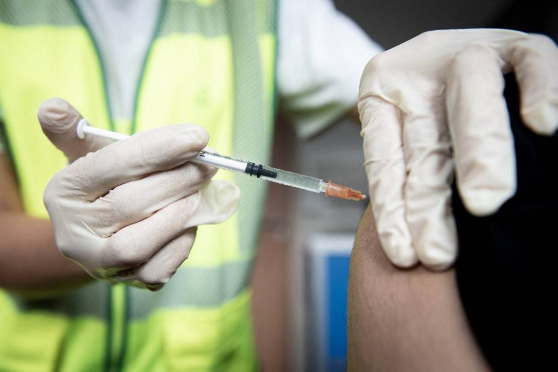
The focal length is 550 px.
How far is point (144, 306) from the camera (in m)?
0.364
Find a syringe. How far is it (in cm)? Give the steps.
Pixel: (245, 168)
Edges: (78, 125), (364, 197)
Apparent size = √((364 − 78)² + (197 − 125)²) = 295 px
True size ≈ 14.8 cm
Distance from the camera = focal length × true size / apparent size = 550 × 14.8 / 295 = 27.6 cm
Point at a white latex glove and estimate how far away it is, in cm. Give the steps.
Pixel: (131, 199)
Edges: (41, 125), (223, 220)
Apparent size = √((223 − 41)² + (220 − 125)²) = 205 px
True size ≈ 10.3 cm
Distance from the camera = focal length × true size / apparent size = 550 × 10.3 / 205 = 27.6 cm
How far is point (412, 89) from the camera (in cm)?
25.2
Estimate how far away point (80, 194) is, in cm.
27.6
